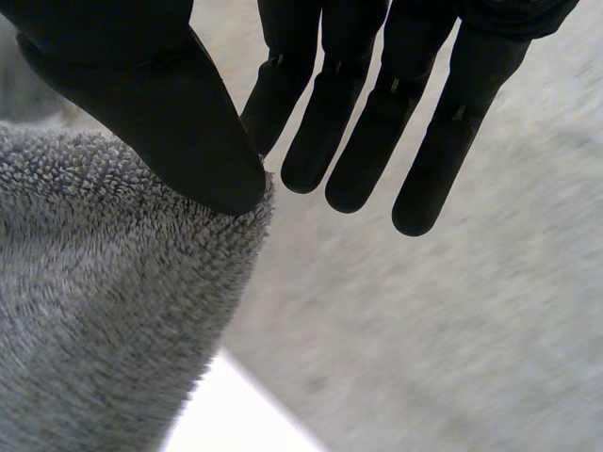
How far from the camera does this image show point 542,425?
1.523 ft

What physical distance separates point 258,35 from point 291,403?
0.66 metres

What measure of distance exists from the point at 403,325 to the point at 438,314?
0.168 ft

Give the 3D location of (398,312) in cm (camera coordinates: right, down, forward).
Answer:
(14.7, 13.1, 54.4)

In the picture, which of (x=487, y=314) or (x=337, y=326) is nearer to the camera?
(x=487, y=314)

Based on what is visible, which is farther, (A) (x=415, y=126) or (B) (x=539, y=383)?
(A) (x=415, y=126)

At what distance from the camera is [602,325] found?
45.6 cm

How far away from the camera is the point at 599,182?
47.9cm

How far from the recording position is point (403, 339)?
1.761 ft

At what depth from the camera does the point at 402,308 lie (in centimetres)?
54.3

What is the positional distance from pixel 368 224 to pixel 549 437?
1.166 feet

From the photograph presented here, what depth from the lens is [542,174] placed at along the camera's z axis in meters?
0.50

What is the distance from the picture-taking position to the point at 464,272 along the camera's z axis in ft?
1.71

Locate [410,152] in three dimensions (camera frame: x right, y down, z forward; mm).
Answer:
(173, -109, 571)

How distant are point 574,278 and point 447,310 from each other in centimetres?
16.2

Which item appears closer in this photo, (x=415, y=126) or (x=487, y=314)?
(x=487, y=314)

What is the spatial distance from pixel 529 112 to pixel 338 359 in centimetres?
45.3

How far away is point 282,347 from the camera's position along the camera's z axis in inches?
23.62

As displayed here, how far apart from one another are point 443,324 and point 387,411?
149mm

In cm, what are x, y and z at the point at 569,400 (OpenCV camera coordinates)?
(33.8, 22.1, 45.8)

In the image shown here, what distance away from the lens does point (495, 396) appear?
0.49 metres
